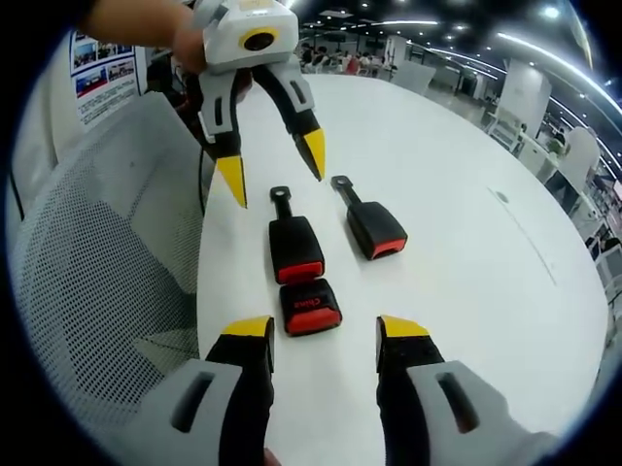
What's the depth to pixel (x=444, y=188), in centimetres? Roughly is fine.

35cm

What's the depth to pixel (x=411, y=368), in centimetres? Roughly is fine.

6cm

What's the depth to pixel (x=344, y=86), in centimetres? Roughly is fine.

85cm

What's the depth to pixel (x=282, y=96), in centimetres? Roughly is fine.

16cm

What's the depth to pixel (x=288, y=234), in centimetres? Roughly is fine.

21cm

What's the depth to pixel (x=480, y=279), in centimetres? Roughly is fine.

22cm

